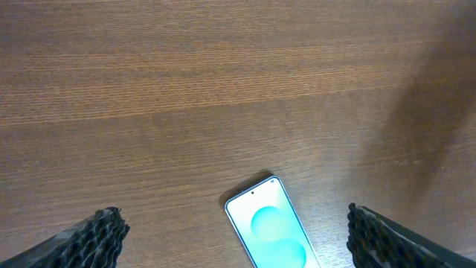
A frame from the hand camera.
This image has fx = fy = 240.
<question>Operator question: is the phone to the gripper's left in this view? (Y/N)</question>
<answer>N</answer>
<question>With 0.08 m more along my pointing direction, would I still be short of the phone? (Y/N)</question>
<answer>Y</answer>
